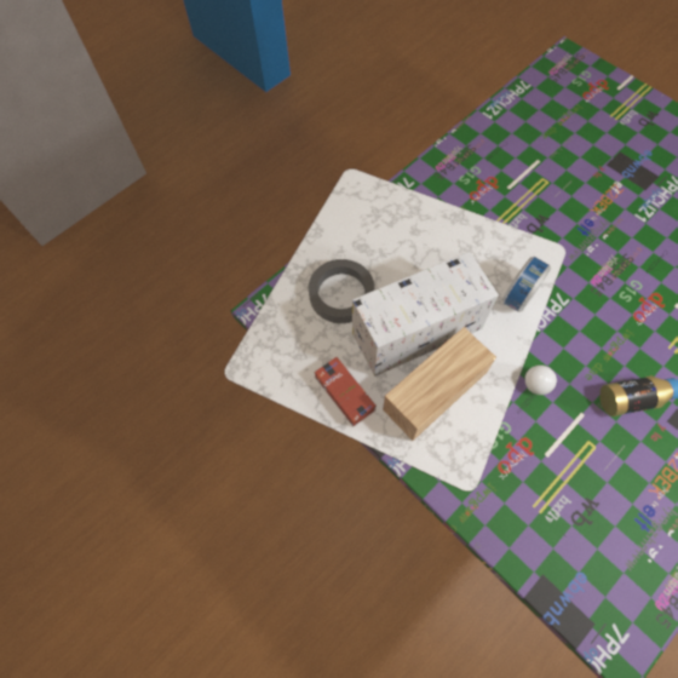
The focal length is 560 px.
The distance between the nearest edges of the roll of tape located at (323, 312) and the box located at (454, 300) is 18 millimeters.
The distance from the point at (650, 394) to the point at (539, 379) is 152 millimeters.
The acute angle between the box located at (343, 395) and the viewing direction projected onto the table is 34 deg.
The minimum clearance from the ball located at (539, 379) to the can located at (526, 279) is 88 millimeters.
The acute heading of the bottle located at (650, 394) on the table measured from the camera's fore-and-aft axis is 82 deg.
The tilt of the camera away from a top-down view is 24 deg.
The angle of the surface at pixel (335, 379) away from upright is 90 deg.
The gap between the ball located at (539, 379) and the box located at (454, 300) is 96 millimeters.
